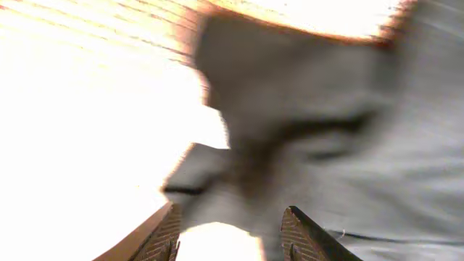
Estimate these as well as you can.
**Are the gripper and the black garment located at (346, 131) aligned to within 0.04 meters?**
no

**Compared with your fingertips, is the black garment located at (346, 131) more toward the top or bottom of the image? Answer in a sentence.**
The black garment located at (346, 131) is nearer the top of the image than the fingertips.

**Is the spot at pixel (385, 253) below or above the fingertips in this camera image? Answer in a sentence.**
The spot at pixel (385, 253) appears below the fingertips in the camera image.

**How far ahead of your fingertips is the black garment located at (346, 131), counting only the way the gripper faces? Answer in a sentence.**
Along the tool axis, the black garment located at (346, 131) sits beyond the tool tip by 5.2 centimeters.

